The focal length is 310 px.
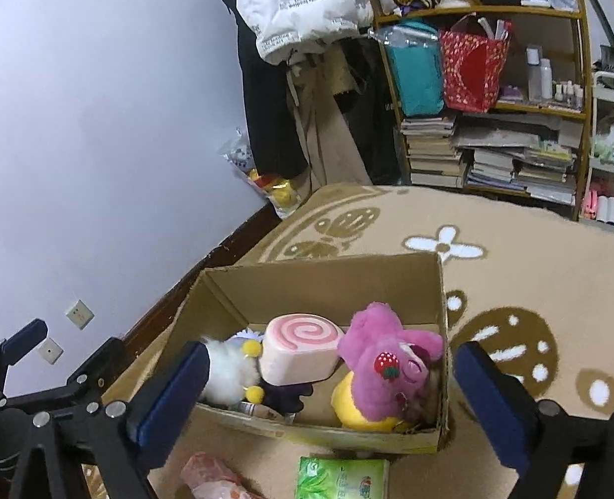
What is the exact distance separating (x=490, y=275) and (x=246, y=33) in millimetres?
1021

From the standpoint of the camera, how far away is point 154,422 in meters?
0.07

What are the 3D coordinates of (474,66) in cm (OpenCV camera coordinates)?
(46.3, -53.0, 66.5)

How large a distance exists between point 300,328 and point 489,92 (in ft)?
2.84

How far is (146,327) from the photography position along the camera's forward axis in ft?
3.63

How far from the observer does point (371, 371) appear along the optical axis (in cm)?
17.8

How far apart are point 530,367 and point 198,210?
1.21 metres

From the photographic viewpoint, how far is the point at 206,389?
238mm

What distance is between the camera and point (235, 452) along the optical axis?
268mm

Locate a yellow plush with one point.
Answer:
(358,404)

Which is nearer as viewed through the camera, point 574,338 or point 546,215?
point 574,338

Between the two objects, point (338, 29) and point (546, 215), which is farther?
point (338, 29)

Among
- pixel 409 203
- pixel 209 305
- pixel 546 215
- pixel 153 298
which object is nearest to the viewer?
pixel 209 305

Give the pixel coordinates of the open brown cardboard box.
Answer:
[438,305]

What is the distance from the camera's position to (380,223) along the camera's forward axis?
18.87 inches

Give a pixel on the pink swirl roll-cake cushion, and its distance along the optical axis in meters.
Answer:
(302, 347), 0.260 meters

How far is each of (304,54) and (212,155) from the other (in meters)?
0.54

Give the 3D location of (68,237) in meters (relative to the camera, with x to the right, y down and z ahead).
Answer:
(-0.842, -0.048, 0.841)

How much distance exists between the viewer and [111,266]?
3.224 ft

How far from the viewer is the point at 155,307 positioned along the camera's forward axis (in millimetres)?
1140

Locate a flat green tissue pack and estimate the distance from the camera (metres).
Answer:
(342, 487), 0.191 metres
